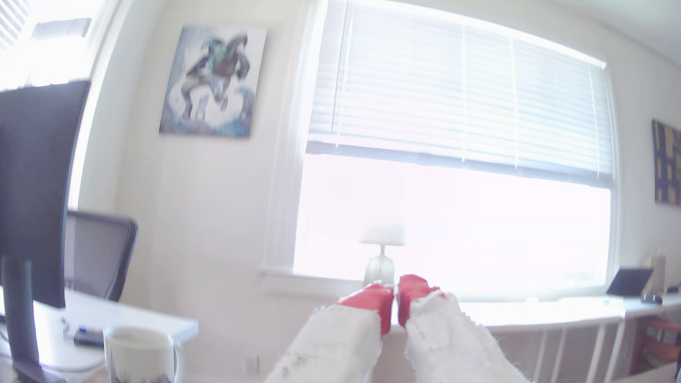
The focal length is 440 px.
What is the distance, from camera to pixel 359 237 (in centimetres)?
176.8

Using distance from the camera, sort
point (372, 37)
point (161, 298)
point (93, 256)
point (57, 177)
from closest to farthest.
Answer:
point (57, 177) < point (93, 256) < point (161, 298) < point (372, 37)

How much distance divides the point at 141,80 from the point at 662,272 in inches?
112.39

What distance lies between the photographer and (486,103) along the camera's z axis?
1.856 m

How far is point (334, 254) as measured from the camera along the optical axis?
5.752ft

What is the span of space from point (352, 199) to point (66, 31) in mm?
1681

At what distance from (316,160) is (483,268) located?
0.845m

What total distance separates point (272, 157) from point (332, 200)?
296 mm

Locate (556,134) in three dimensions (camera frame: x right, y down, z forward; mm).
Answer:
(953, -319, 1890)

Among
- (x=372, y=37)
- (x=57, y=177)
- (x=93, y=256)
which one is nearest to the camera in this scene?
(x=57, y=177)

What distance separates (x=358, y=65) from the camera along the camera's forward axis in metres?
1.800

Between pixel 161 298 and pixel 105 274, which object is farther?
pixel 161 298

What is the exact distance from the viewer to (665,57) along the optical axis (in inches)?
80.23

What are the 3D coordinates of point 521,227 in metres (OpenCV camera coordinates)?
(0.737, 0.120, 1.848)

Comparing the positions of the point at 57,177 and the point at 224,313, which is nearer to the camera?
the point at 57,177

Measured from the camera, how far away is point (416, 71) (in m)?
1.829

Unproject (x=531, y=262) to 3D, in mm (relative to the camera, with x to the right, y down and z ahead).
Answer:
(792, 284, 1845)

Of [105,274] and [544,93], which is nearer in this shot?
[105,274]

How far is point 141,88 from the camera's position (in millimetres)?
1671

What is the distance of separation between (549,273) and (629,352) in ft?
2.463

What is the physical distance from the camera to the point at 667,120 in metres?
2.010

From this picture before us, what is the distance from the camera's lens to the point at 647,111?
1987 millimetres

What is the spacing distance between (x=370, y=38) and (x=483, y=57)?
1.770 ft
